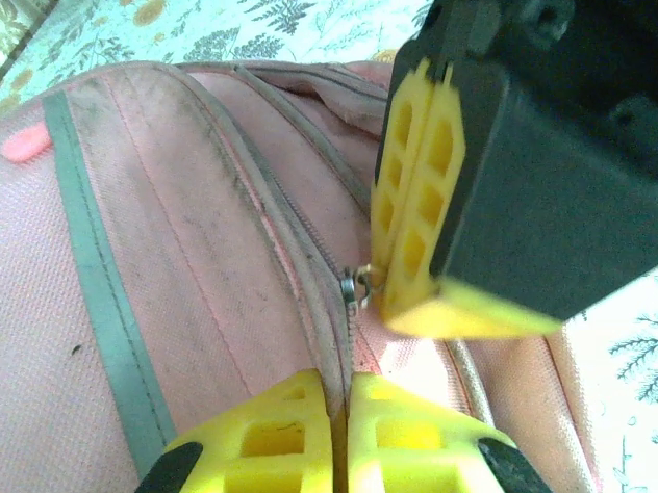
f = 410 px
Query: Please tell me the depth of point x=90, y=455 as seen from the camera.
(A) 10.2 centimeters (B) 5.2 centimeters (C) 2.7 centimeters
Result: A
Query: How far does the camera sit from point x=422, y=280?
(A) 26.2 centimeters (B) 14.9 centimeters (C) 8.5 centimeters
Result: C
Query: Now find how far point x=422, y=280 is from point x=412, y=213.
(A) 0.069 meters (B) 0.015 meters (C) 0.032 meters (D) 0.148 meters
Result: B
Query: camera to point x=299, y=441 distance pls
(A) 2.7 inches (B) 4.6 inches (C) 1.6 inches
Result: A
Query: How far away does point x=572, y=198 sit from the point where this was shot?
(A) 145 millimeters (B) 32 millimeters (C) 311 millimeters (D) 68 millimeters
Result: D
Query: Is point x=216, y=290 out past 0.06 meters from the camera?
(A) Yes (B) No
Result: A
